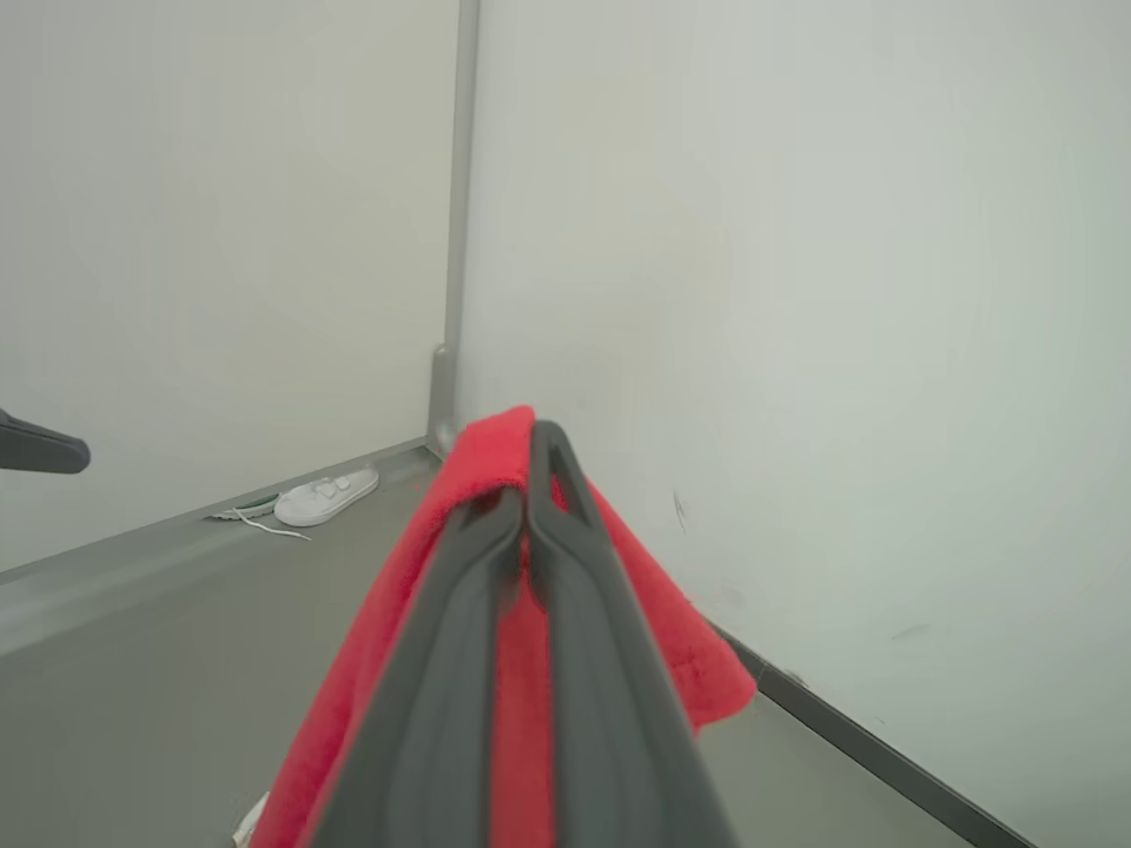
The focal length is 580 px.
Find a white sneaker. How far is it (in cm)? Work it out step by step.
Position in the image: (313, 502)
Opposite edges: (277, 516), (377, 481)
Size in pixels = sqrt((377 - 277)^2 + (516 - 481)^2) = 106 px
Real size: about 16.8 cm
Distance = focal length * real size / size in pixels = 580 * 16.8 / 106 = 91.9 cm
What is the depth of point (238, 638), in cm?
70.9
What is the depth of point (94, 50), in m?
0.519
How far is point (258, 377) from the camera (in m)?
0.761
